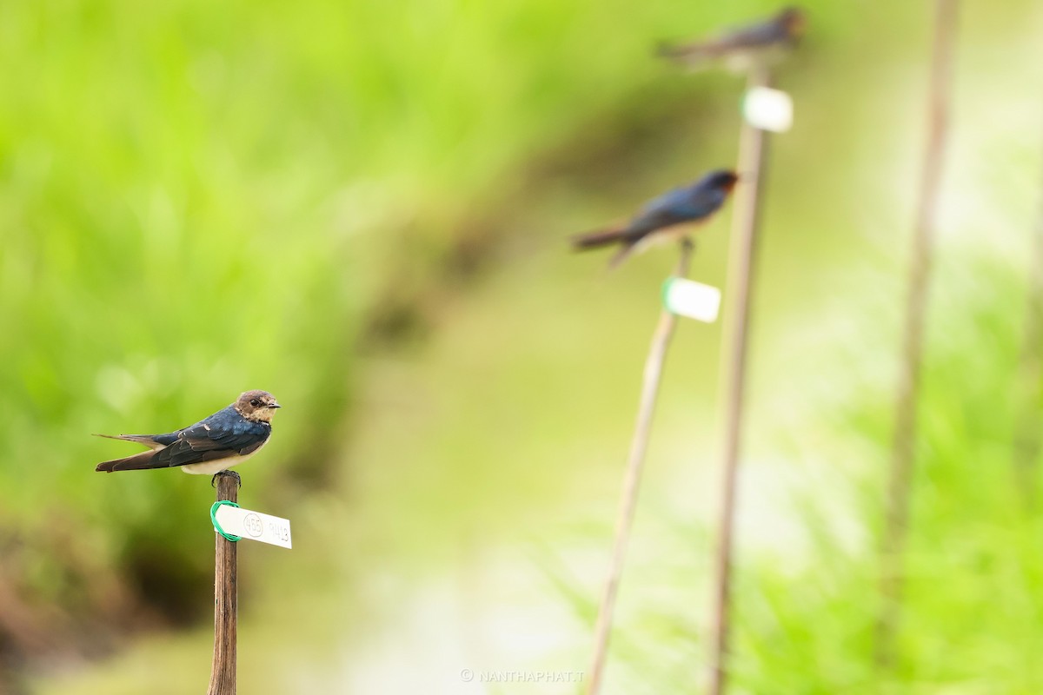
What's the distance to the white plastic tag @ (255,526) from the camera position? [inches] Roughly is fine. 49 in
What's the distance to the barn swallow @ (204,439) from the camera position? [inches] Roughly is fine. 50 in
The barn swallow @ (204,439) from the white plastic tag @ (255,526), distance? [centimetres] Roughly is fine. 8 cm
